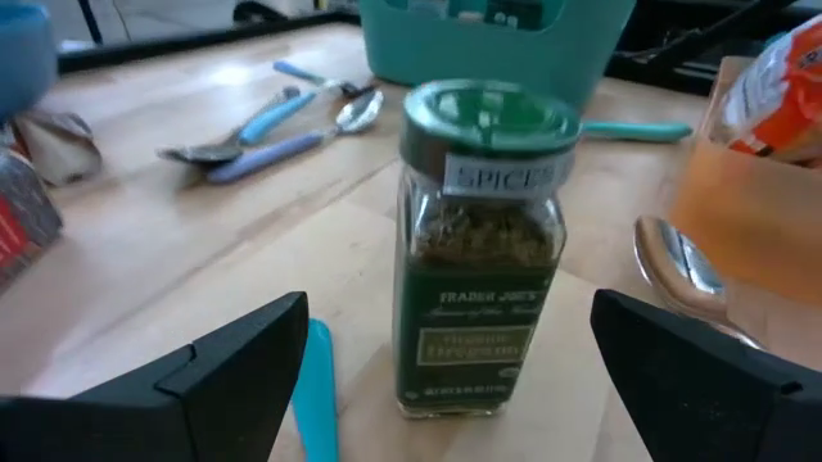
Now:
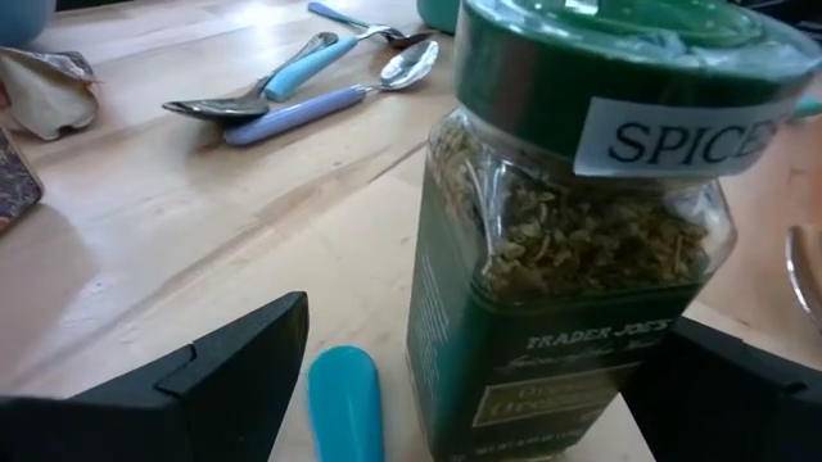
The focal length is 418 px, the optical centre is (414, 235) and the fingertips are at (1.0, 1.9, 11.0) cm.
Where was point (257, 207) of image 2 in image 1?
[237, 227]
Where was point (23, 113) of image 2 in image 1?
[41, 165]
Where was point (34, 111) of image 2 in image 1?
[49, 163]
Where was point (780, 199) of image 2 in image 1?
[650, 202]
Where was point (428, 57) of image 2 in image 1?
[374, 105]
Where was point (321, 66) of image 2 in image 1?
[286, 115]
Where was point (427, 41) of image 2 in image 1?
[373, 92]
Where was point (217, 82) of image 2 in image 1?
[197, 132]
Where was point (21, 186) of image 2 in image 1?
[47, 219]
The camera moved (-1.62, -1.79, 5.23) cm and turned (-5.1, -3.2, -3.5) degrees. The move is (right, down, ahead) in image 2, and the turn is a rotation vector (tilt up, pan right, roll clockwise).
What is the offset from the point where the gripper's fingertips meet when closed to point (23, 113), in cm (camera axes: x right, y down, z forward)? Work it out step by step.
In image 1: (41, 165)
Lens distortion: small
With the camera's turn undone = (41, 165) rotated by (5.1, 3.2, 3.5) degrees = (80, 109)
Shift in x = 80 - 23 = 57 px
Pixels from centre = 80 - 414 = -334 px
Depth = (focal length * move right - pixels from centre * move ahead) / shift = (418 * (-1.62) - (-334) * 5.23) / 57 = (-677.16 - (-1746.82)) / 57 = 1069.66 / 57 = 18.8 cm
Right of the camera ~ -17.8 cm
Down from the camera ~ -5.6 cm
From the fingertips = (right, down, depth) - fingertips = (-17.8, -5.6, 18.8) - (1.0, 1.9, 11.0) = (-18.8, -7.5, 7.8) cm
If I closed now, would that point be between the fingertips? no
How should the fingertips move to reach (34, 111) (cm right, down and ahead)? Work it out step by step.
In image 1: (49, 163)
Lens distortion: small
With the camera's turn undone = (49, 163) rotated by (5.1, 3.2, 3.5) degrees = (87, 107)
Shift in x = 87 - 34 = 53 px
Pixels from centre = 87 - 414 = -327 px
Depth = (focal length * move right - pixels from centre * move ahead) / shift = (418 * (-1.62) - (-327) * 5.23) / 53 = (-677.16 - (-1710.21)) / 53 = 1033.05 / 53 = 19.5 cm
Right of the camera ~ -18.0 cm
Down from the camera ~ -5.9 cm
From the fingertips = (right, down, depth) - fingertips = (-18.0, -5.9, 19.5) - (1.0, 1.9, 11.0) = (-19.0, -7.8, 8.5) cm
If I closed now, would that point be between the fingertips? no
